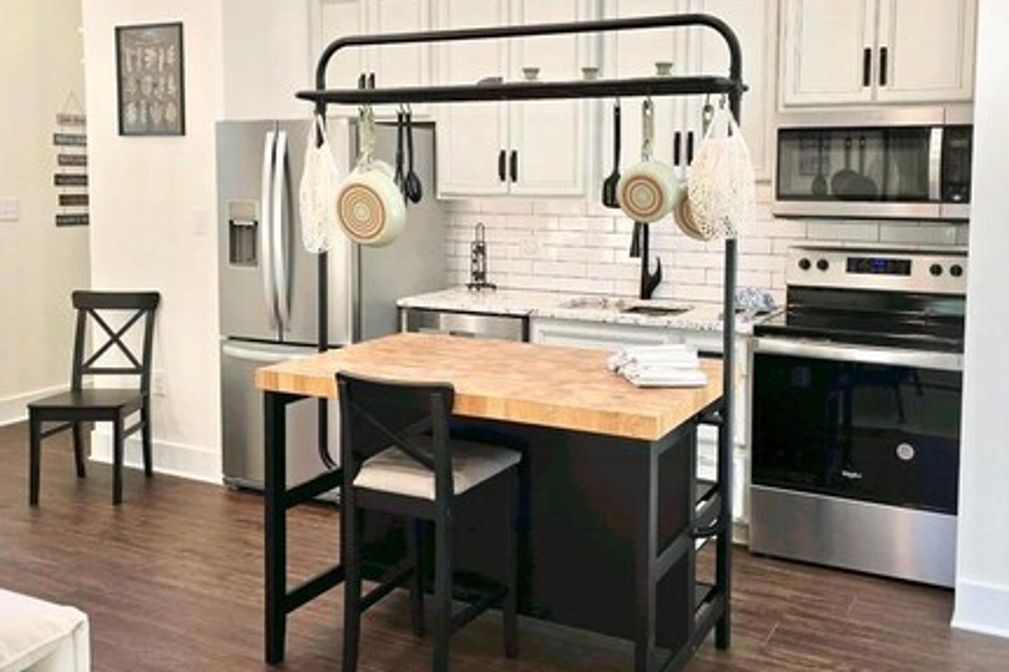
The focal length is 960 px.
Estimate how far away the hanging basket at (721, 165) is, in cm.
268.0
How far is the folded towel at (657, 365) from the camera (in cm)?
280.3
